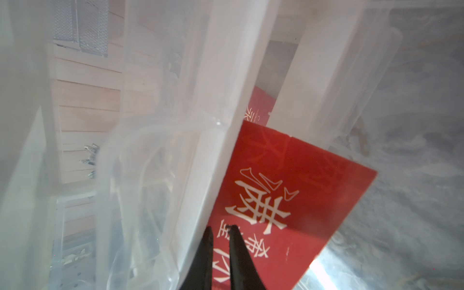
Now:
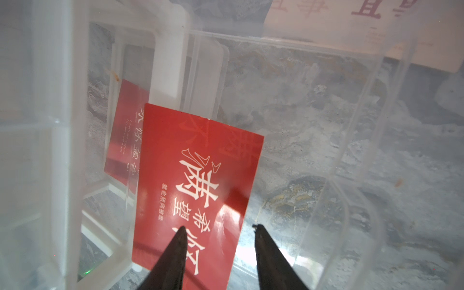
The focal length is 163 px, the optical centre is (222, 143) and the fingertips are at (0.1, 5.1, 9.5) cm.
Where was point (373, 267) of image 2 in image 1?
out of view
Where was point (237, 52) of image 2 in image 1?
[418, 38]
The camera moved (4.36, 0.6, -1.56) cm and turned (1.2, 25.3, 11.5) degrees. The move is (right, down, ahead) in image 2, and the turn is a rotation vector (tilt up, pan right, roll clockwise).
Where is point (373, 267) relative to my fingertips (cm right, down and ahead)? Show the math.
Same point in image 1: out of view, so can't triangulate
Depth by eye ≈ 14.9 cm
Right of the camera ≈ 13.9 cm
Down from the camera ≈ 10.7 cm
From the fingertips = (right, down, depth) − fingertips = (13.9, 10.7, 14.9) − (0.1, 5.1, 9.5) = (13.8, 5.6, 5.4) cm
Between the fingers? no
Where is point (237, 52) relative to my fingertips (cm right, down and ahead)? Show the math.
Same point in image 1: (418, 38)
Lens distortion: small
With the camera's turn undone = (418, 38) rotated by (-1.2, -25.3, -11.5) degrees = (282, 51)
Parallax in x = 282 − 237 = 45 px
Pixels from centre = 282 − 222 = 60 px
Depth = (focal length × move right − pixels from centre × move ahead) ÷ parallax = (163 × 4.36 − 60 × (-1.56)) ÷ 45 = (710.68 − (-93.6)) ÷ 45 = 804.28 ÷ 45 = 17.9 cm
Right of the camera ≈ 1.7 cm
Down from the camera ≈ -9.3 cm
From the fingertips = (right, down, depth) − fingertips = (1.7, -9.3, 17.9) − (0.1, 5.1, 9.5) = (1.6, -14.4, 8.4) cm
Between the fingers? no
